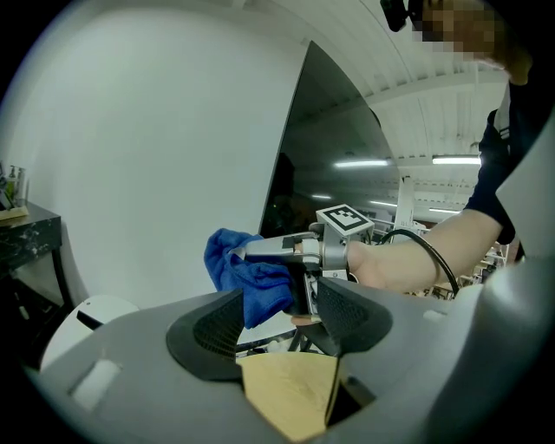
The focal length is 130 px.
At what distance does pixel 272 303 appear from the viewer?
115 mm

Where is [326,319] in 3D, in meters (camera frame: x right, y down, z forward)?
(0.041, 0.091, 0.097)

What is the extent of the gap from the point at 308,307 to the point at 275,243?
92 mm

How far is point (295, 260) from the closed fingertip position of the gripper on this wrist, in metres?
0.04

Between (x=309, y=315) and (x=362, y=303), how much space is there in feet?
0.36

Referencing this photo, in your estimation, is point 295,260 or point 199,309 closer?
point 199,309

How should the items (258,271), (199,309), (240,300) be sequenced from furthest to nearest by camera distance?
(258,271)
(240,300)
(199,309)

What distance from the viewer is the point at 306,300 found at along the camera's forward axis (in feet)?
0.48

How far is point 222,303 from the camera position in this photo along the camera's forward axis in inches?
3.08

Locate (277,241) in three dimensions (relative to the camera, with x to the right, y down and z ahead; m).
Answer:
(-0.004, 0.029, 0.168)

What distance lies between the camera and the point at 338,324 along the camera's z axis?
0.266 ft

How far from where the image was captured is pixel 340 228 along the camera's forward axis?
0.15 metres

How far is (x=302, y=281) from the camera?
156 millimetres

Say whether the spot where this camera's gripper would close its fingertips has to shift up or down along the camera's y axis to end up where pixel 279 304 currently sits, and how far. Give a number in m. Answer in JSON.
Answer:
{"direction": "down", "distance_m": 0.034}

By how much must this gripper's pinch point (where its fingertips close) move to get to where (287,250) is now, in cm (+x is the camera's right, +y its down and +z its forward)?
(0.0, -1.6, 4.3)

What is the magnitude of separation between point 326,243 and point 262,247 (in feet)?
0.26

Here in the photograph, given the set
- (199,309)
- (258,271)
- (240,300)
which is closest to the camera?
(199,309)

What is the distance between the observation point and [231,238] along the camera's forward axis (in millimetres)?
171

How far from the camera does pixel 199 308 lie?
0.210 feet

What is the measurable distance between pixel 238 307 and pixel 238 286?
0.118 ft

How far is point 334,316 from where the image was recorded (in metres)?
0.09

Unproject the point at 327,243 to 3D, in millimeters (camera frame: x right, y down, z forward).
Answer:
(54, 28, 145)

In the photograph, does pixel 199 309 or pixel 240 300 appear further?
pixel 240 300

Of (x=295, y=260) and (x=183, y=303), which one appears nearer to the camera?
(x=183, y=303)

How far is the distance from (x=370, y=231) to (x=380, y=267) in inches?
2.20

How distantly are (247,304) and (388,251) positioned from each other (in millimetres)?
176

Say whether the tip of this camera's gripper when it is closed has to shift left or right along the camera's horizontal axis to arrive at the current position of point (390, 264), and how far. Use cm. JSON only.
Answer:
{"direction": "right", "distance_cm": 12.2}
